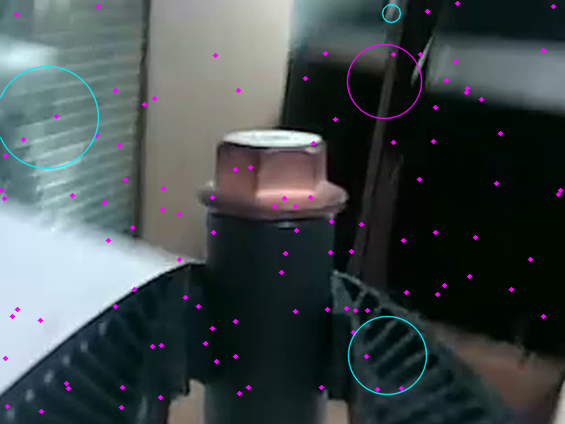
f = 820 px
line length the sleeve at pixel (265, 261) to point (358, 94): 169.7 cm
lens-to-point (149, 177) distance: 120.7 cm
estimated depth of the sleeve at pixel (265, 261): 13.0 cm
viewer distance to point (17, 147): 103.5 cm
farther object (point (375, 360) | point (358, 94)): Point (358, 94)
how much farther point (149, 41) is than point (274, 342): 100.5 cm
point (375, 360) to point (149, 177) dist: 111.4 cm
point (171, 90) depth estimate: 120.5 cm
